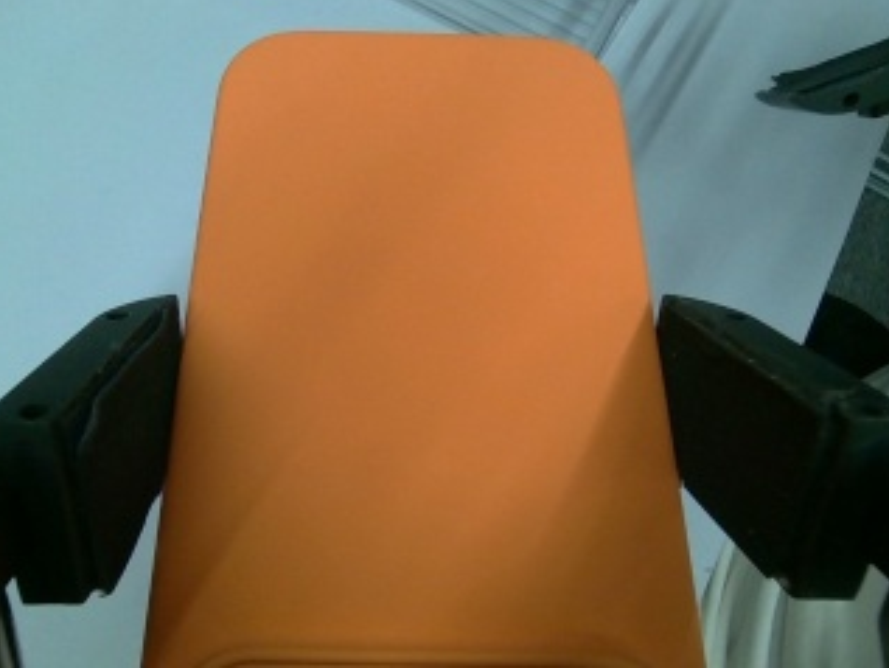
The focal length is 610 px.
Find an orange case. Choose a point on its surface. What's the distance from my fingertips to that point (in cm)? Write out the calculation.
Where the fingertips would meet: pixel (433, 342), depth ≈ 11.2 cm
Orange case: pixel (422, 520), depth ≈ 7.8 cm
Ahead = object depth − fingertip depth = 7.8 − 11.2 = -3.4 cm
Right of the fingertips ≈ -0.4 cm
Down from the fingertips ≈ 2.2 cm
Distance = √(ahead² + right² + down²) = √((-3.4)² + (-0.4)² + 2.2²) = 4.1 cm
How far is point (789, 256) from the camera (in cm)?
24.9
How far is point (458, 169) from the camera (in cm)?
9.5
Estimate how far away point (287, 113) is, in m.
0.10
